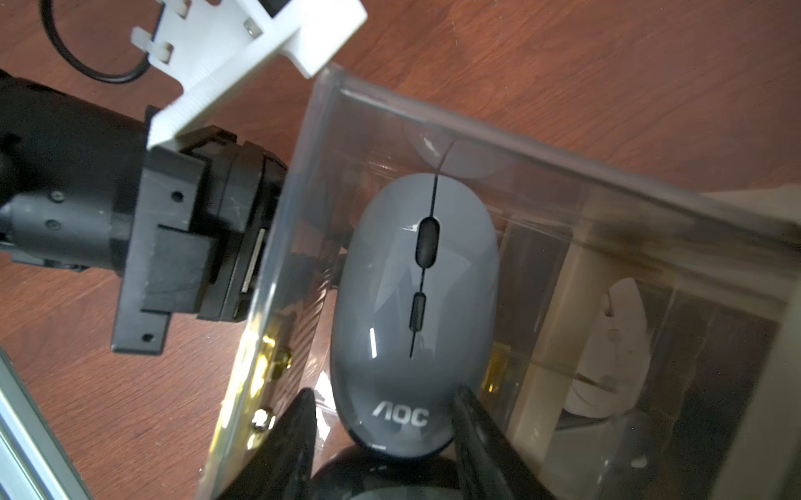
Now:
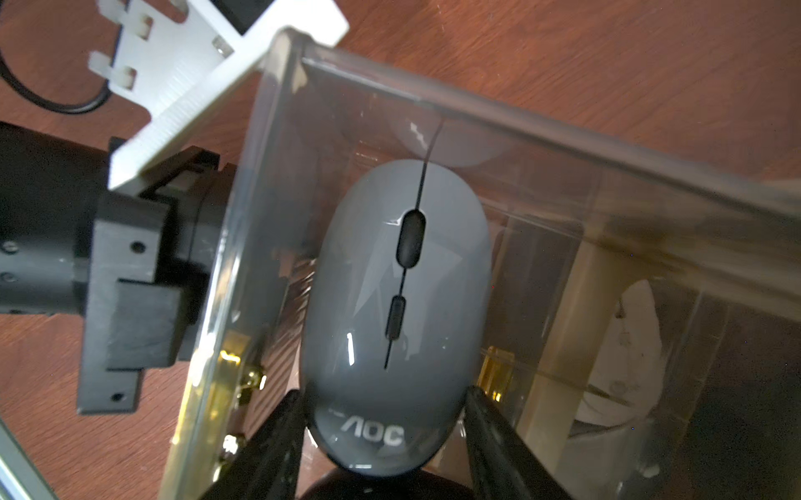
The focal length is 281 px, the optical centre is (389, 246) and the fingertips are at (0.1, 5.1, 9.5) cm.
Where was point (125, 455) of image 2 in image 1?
[142, 431]
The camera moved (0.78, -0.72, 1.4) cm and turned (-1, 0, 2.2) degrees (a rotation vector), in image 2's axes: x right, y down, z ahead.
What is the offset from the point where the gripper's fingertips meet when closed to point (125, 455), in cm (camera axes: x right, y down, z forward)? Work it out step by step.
In image 1: (142, 431)
Lens distortion: small
Corrected for the turn = (142, 431) rotated by (1, 0, -2.2) degrees = (152, 433)
Shift in x = 152 − 125 = 27 px
Pixels from centre = 152 − 389 = -237 px
Depth = (focal length × move right − pixels from centre × move ahead) / shift = (281 × 0.78 − (-237) × 1.4) / 27 = (219.18 − (-331.8)) / 27 = 550.98 / 27 = 20.4 cm
Right of the camera ≈ -19.2 cm
Down from the camera ≈ 14.2 cm
From the fingertips = (right, down, depth) − fingertips = (-19.2, 14.2, 20.4) − (0.1, 5.1, 9.5) = (-19.3, 9.1, 10.9) cm
Between the fingers? no
